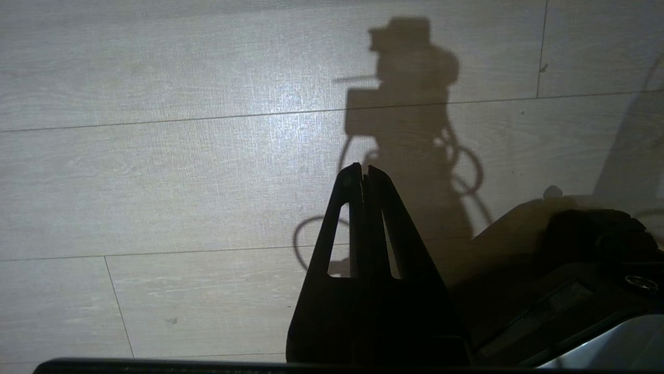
<question>How far from the camera would you say the surface at (624, 32) is? Reply in plain English.</question>
<answer>That's 41.5 cm.</answer>
<question>Is the distance from the camera to the surface at (477, 40) smaller than the distance from the camera to the surface at (133, 329)?</question>
<answer>Yep.</answer>
<question>Tell me the distance from the viewpoint to the surface at (146, 264). Reply in plain English.</question>
<answer>About 52.1 cm from the camera.</answer>
<question>Looking at this photo, what's the depth of the surface at (213, 264)? Reply in plain English.</question>
<answer>I'd estimate 51.8 cm.</answer>
